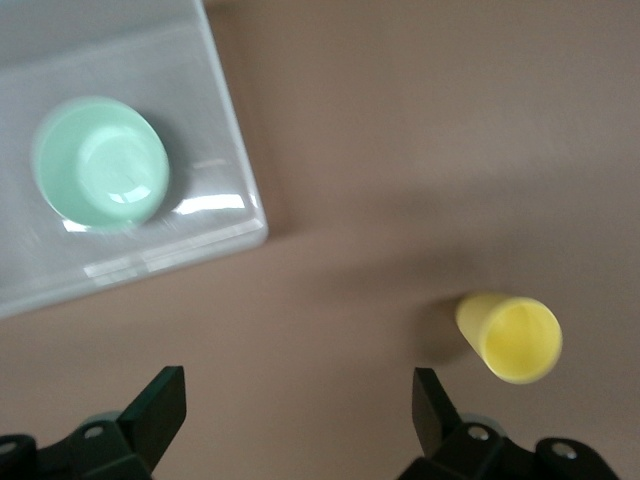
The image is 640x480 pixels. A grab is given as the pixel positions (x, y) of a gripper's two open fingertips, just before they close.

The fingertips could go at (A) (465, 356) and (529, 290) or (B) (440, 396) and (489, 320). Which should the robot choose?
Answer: A

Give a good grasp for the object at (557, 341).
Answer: [[482, 370], [532, 294]]

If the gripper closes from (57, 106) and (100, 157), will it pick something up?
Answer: Yes

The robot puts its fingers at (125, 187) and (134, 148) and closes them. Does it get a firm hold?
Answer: No

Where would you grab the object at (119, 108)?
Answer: [[114, 139], [121, 97]]

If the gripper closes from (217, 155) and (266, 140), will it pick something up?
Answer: Yes

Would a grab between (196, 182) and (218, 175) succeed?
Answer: No

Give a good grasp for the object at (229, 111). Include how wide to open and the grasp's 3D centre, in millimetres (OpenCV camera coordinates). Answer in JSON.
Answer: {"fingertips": [[225, 143], [253, 135]], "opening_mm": 30, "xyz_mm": [-86, -108, 399]}

